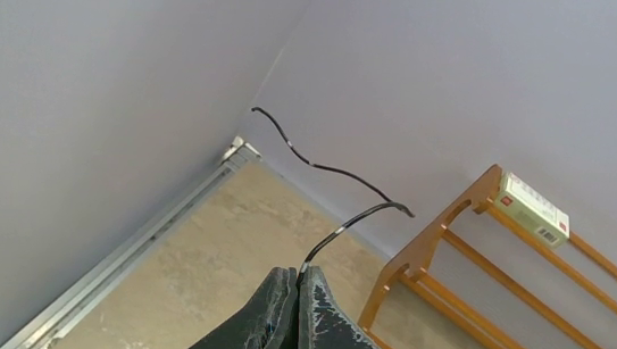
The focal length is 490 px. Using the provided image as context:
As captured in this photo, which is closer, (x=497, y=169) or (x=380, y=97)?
(x=497, y=169)

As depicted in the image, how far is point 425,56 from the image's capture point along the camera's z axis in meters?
0.74

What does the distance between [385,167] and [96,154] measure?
51.2 cm

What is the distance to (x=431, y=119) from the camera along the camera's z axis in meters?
0.79

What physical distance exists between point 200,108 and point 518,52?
449 mm

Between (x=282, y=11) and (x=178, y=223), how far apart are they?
35.0 cm

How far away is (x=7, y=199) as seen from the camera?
39.3 cm

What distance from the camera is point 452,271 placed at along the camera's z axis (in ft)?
2.77

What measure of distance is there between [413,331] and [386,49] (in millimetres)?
477

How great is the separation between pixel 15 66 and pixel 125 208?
377mm

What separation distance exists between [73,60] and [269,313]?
0.32m

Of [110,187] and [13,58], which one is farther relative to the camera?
[110,187]

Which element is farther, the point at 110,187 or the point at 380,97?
the point at 380,97

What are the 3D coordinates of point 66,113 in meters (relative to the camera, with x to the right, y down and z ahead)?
(-0.188, -0.048, 0.388)

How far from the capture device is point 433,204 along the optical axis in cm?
85.5

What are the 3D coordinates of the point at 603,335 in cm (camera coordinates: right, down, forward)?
(51.2, 27.9, 81.0)

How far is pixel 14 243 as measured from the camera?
0.45m

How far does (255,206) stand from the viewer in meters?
0.86

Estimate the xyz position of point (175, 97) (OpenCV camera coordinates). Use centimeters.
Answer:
(-15.0, -8.7, 56.1)

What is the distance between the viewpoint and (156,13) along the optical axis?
1.328 ft

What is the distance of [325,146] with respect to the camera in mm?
893

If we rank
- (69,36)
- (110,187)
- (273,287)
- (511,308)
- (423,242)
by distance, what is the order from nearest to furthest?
(273,287) → (69,36) → (110,187) → (423,242) → (511,308)

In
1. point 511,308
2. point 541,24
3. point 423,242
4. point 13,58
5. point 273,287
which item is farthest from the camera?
point 511,308
